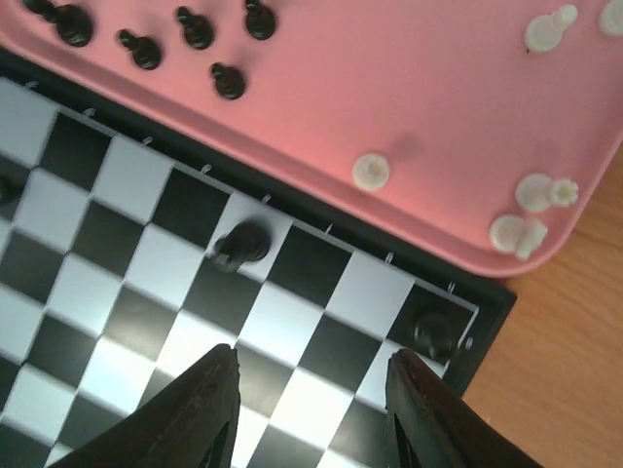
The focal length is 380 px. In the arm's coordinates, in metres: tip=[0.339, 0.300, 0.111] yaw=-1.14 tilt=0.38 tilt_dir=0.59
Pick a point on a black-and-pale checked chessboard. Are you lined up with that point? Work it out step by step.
Black-and-pale checked chessboard: pixel (115, 299)
Spot straight below the gripper: (328, 291)
Error right in the image: about -0.105 m
Error up in the image: about -0.006 m
Image right, in the arm's axes = (cos(yaw), sin(yaw)) = (cos(-1.14), sin(-1.14)) = (0.418, -0.909)
Image up, in the arm's axes = (-sin(yaw), cos(yaw)) = (0.909, 0.418)
Move = error right * image right + error up * image up = -0.105 * (0.418, -0.909) + (-0.006) * (0.909, 0.418) = (-0.049, 0.093) m
New position = tip + move = (0.339, 0.300) + (-0.049, 0.093) = (0.290, 0.393) m
Length of the move = sqrt((-0.049)^2 + 0.093^2) = 0.105 m
Lined up (within 0.02 m)? 0.105 >= 0.02, so no
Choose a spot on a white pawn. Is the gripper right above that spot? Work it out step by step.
White pawn: pixel (546, 29)
Spot straight below the gripper: (328, 291)
Error right in the image: about 0.098 m
Error up in the image: about 0.121 m
Image right, in the arm's axes = (cos(yaw), sin(yaw)) = (cos(-1.14), sin(-1.14)) = (0.418, -0.909)
Image up, in the arm's axes = (-sin(yaw), cos(yaw)) = (0.909, 0.418)
Move = error right * image right + error up * image up = 0.098 * (0.418, -0.909) + 0.121 * (0.909, 0.418) = (0.151, -0.039) m
New position = tip + move = (0.339, 0.300) + (0.151, -0.039) = (0.490, 0.261) m
Length of the move = sqrt(0.151^2 + (-0.039)^2) = 0.156 m
Lined up (within 0.02 m)? 0.156 >= 0.02, so no
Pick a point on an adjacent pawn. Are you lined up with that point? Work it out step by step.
Adjacent pawn: pixel (143, 48)
Spot straight below the gripper: (328, 291)
Error right in the image: about -0.089 m
Error up in the image: about 0.115 m
Image right, in the arm's axes = (cos(yaw), sin(yaw)) = (cos(-1.14), sin(-1.14)) = (0.418, -0.909)
Image up, in the arm's axes = (-sin(yaw), cos(yaw)) = (0.909, 0.418)
Move = error right * image right + error up * image up = -0.089 * (0.418, -0.909) + 0.115 * (0.909, 0.418) = (0.067, 0.129) m
New position = tip + move = (0.339, 0.300) + (0.067, 0.129) = (0.406, 0.429) m
Length of the move = sqrt(0.067^2 + 0.129^2) = 0.145 m
Lined up (within 0.02 m)? 0.145 >= 0.02, so no
